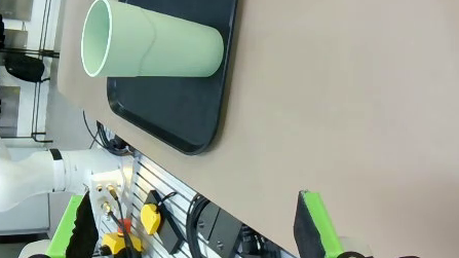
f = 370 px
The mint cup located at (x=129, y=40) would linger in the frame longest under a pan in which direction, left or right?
left
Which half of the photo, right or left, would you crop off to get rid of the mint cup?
left
